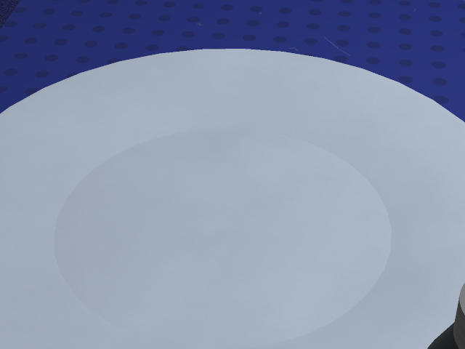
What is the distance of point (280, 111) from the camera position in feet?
1.639

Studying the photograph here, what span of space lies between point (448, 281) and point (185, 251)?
115 millimetres

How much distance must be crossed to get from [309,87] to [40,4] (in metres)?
0.213

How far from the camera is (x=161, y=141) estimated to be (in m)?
0.486

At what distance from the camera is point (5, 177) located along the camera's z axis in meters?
0.449

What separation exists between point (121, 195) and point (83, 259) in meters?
0.047

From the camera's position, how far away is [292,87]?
1.670ft

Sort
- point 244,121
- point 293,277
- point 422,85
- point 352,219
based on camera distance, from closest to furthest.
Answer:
point 293,277 → point 352,219 → point 244,121 → point 422,85

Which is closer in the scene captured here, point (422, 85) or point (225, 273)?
point (225, 273)

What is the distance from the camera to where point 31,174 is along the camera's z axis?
1.493 ft

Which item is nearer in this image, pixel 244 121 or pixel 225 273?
pixel 225 273

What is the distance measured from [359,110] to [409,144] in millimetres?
37

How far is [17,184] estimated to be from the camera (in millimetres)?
448

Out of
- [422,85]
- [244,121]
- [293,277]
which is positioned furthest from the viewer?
[422,85]

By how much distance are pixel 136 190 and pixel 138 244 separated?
0.131 feet

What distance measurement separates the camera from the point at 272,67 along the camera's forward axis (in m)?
0.519

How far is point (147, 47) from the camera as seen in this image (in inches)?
22.54

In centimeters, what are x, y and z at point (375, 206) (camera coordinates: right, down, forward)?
(6.8, 1.5, 44.2)

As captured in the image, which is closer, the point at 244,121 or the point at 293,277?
the point at 293,277

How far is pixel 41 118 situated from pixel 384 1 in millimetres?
255

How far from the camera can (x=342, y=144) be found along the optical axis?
47.9 centimetres

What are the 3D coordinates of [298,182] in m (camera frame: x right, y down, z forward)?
(0.032, 0.004, 0.457)

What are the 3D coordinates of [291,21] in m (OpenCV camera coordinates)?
(0.038, -0.098, 0.597)
